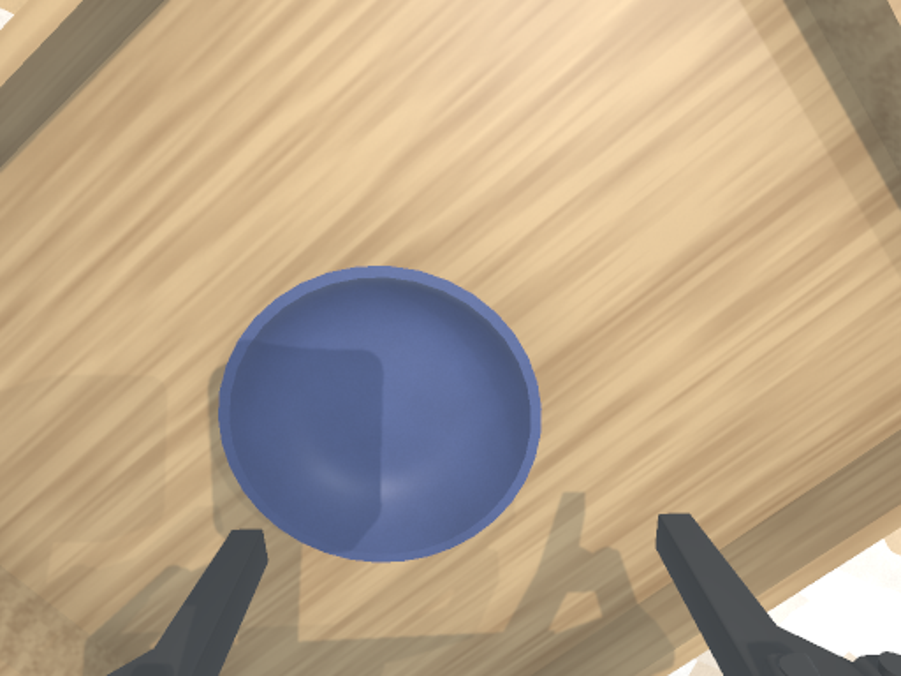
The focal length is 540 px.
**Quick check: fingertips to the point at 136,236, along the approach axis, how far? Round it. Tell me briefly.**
Still 2 inches.

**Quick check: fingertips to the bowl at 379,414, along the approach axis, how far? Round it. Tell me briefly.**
Still 2 inches.

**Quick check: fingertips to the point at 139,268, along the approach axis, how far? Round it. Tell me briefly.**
Still 2 inches.

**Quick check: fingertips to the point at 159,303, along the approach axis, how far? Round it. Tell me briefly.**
Still 2 inches.

